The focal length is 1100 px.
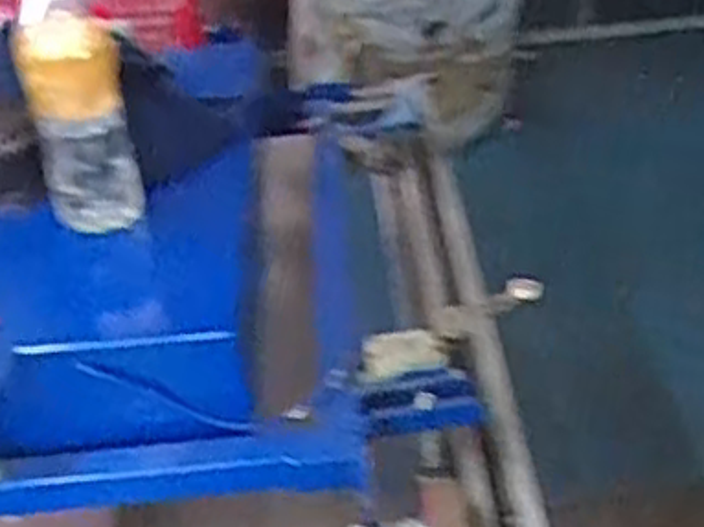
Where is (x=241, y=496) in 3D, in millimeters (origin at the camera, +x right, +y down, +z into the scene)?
(-77, 164, 768)

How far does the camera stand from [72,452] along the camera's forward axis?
0.767 m

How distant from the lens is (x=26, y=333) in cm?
87.2

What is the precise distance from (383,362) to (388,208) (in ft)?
1.196

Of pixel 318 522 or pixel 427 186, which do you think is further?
pixel 427 186

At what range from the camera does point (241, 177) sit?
1.043 meters

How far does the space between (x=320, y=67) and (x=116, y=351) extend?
80.70 inches

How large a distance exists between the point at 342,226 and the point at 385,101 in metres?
0.153

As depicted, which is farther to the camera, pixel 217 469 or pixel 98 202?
pixel 98 202

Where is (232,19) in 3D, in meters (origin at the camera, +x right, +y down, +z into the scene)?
(-0.301, -0.616, 2.824)

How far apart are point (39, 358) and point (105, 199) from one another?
16.2 cm

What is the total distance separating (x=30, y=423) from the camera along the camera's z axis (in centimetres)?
76.0

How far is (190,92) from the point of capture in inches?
41.72

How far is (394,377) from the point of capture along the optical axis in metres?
0.801

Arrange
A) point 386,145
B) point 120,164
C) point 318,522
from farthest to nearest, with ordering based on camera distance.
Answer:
point 386,145 → point 120,164 → point 318,522

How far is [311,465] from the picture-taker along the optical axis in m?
0.764

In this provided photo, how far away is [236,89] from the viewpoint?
1.045 meters

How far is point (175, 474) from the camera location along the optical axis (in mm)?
766

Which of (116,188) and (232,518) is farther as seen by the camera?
(116,188)

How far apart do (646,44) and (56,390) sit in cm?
217.8

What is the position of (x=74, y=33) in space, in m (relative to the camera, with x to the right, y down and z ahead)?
(-0.198, -0.164, 0.803)

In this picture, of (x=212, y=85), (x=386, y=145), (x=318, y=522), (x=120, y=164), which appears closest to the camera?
(x=318, y=522)

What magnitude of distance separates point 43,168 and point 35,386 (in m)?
0.181
